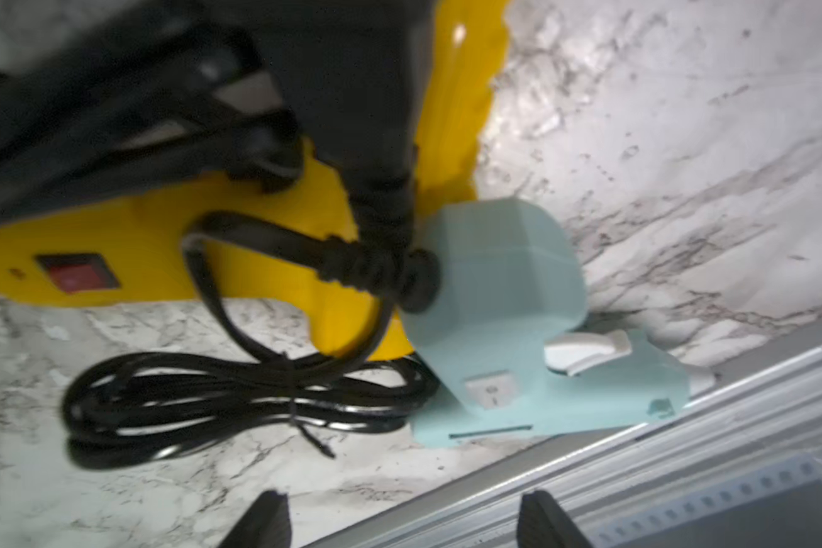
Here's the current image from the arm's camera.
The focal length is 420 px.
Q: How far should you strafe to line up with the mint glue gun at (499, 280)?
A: Right by 1.7 cm.
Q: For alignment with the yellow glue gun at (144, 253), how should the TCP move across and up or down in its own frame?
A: Left by 5.3 cm, up by 5.2 cm.
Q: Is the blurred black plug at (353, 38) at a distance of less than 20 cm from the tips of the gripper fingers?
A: Yes.
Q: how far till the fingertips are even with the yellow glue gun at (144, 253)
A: 1.8 cm.
